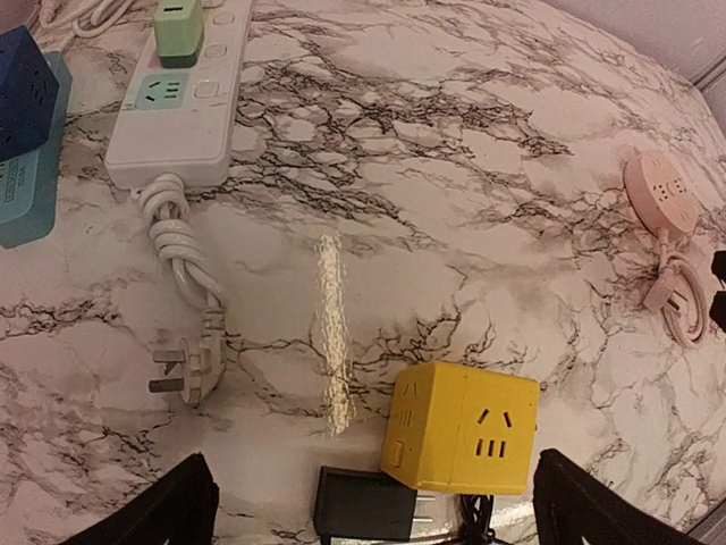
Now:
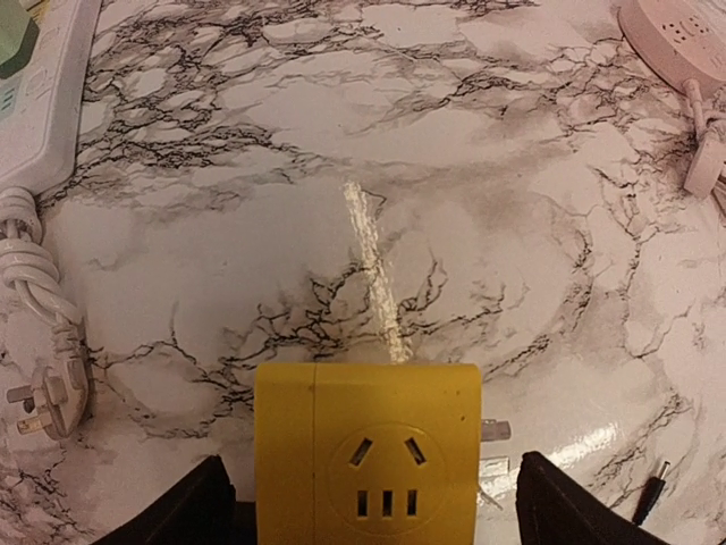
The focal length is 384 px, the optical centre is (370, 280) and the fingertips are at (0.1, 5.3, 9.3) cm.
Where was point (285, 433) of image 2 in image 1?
[448, 400]
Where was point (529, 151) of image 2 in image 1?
[552, 264]
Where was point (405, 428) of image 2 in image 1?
[505, 406]
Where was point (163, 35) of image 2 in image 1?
[311, 93]
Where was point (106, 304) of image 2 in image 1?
[249, 300]
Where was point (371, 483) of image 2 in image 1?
[485, 435]
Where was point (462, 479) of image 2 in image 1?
[526, 439]
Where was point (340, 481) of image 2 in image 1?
[471, 432]
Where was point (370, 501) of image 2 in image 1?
[483, 445]
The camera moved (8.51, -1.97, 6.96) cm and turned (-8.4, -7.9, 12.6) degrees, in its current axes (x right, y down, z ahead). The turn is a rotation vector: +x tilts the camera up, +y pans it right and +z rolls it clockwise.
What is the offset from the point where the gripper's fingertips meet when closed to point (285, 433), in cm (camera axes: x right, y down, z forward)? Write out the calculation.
Match in image 1: (448, 400)
Lens distortion: small
Corrected for the turn = (448, 400) rotated by (8.4, 7.9, -12.6) degrees = (520, 319)
Shift in x = 520 - 285 = 235 px
Pixels from centre = 520 - 370 = 150 px
Depth = (focal length · move right - pixels from centre · move ahead) / shift = (384 · 8.51 - 150 · 6.96) / 235 = (3267.84 - 1044) / 235 = 2223.84 / 235 = 9.5 cm
Right of the camera ≈ -2.3 cm
Down from the camera ≈ 4.1 cm
Offset = (right, down, depth) - fingertips = (-2.3, 4.1, 9.5) - (0.1, 5.3, 9.3) = (-2.4, -1.2, 0.2) cm
Between the fingers? maybe
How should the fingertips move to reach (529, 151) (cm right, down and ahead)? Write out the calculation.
Match in image 1: (552, 264)
Lens distortion: too large to triangulate
Depth ≈ 17.4 cm
Right of the camera ≈ 8.0 cm
Down from the camera ≈ -6.4 cm
Offset = (right, down, depth) - fingertips = (8.0, -6.4, 17.4) - (0.1, 5.3, 9.3) = (7.9, -11.7, 8.1) cm
Between the fingers? no
